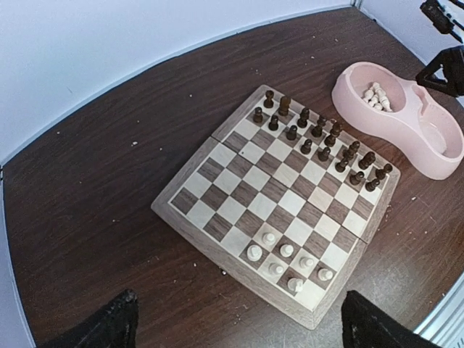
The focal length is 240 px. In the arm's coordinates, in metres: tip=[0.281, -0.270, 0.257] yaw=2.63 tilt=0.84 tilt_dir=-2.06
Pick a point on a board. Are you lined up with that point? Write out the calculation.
Board: pixel (249, 185)
Going straight down, the gripper lands at: (245, 290)
Error right in the picture ≈ 0.005 m
Error up in the picture ≈ 0.145 m
Picture right, in the arm's axes = (cos(yaw), sin(yaw)) = (cos(2.63), sin(2.63)) = (-0.872, 0.490)
Picture up, in the arm's axes = (-sin(yaw), cos(yaw)) = (-0.490, -0.872)
Move = error right · picture right + error up · picture up = 0.005 · (-0.872, 0.490) + 0.145 · (-0.490, -0.872) = (-0.075, -0.124) m
Target = tip + move = (0.281, -0.270) + (-0.075, -0.124) = (0.206, -0.394) m
Length of the move = √((-0.075)² + (-0.124)²) = 0.145 m
Lined up (within 0.02 m)? 0.145 ≥ 0.02, so no
